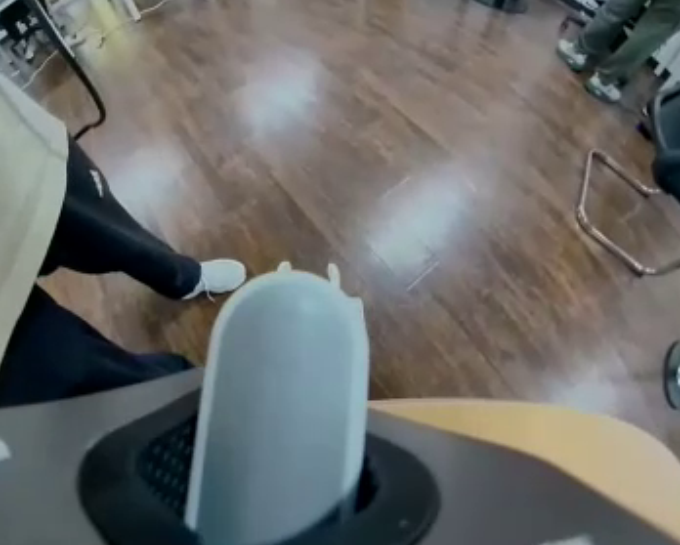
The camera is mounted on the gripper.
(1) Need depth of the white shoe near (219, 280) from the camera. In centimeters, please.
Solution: 90.0 centimeters.
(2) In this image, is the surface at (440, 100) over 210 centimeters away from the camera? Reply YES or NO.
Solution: NO.
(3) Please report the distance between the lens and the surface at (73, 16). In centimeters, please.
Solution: 151.2 centimeters.
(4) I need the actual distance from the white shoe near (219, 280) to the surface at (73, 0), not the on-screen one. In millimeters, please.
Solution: 4274 millimeters.
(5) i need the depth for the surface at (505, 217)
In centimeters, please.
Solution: 106.9 centimeters.
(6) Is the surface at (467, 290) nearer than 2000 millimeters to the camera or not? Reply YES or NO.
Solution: YES.
